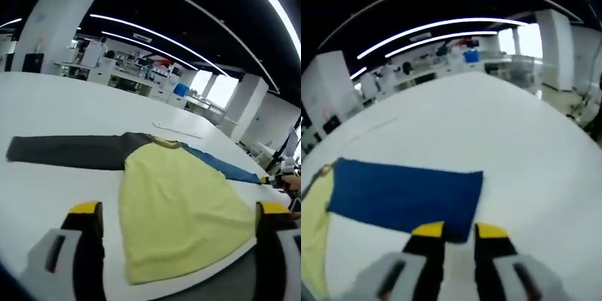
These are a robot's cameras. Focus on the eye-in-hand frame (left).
distance from camera to the yellow garment seen at [179, 218]?
243 millimeters.
Could you tell me how far apart the point at [121, 216] and the yellow garment seen at [179, 218] really are?
111 millimeters.
Along the viewing direction, how far away is the point at [121, 216]?
213 millimeters.
The point at [99, 156] is how far from the camera?
317 millimeters.
I'm trying to tell which is farther from the camera, the point at [246, 239] or the point at [176, 156].
The point at [176, 156].
Does the point at [280, 182] lie beyond 240 millimeters of the camera? Reply YES or NO.
YES.
